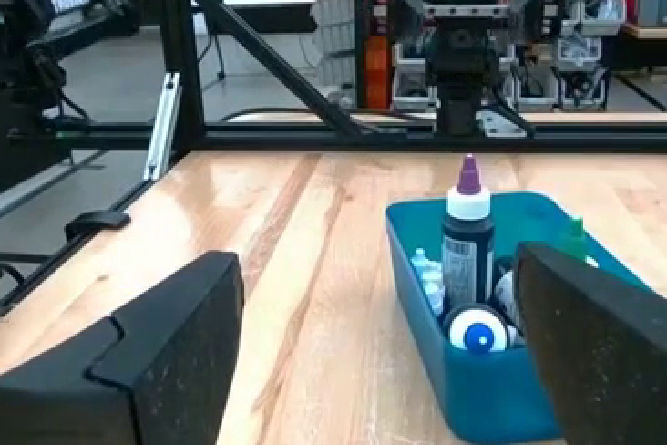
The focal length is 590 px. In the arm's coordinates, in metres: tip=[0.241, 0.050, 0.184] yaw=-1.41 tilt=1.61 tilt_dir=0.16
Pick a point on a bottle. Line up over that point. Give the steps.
Bottle: at (469, 227)
Spot straight below the gripper: below the image
Gap right in the image ≈ 0.068 m
Gap up in the image ≈ 0.212 m
Image right, in the arm's axes = (cos(yaw), sin(yaw)) = (cos(-1.41), sin(-1.41)) = (0.160, -0.987)
Image up, in the arm's axes = (-sin(yaw), cos(yaw)) = (0.987, 0.160)
Move = gap right * image right + gap up * image up = 0.068 * (0.160, -0.987) + 0.212 * (0.987, 0.160) = (0.220, -0.033) m
New position = tip + move = (0.241, 0.050) + (0.220, -0.033) = (0.461, 0.017) m
Distance to move = sqrt(0.220^2 + (-0.033)^2) = 0.222 m
Lined up already (within 0.02 m)? 0.222 >= 0.02, so no
